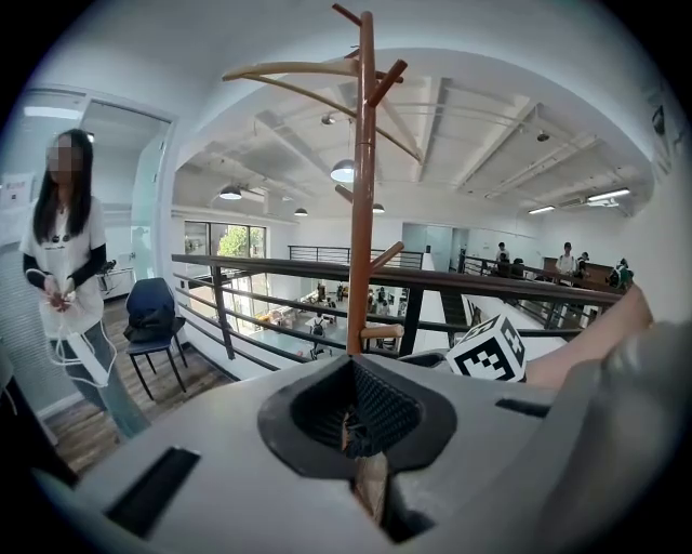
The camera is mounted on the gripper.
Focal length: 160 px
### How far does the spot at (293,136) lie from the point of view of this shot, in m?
~2.833 metres.

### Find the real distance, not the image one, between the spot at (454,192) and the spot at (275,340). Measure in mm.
~7941 millimetres.

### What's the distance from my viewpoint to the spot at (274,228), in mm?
~6070 millimetres.

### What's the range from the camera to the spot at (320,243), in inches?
~261.4 inches.

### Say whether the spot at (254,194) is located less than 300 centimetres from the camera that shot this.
No.

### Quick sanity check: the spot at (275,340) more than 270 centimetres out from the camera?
Yes.

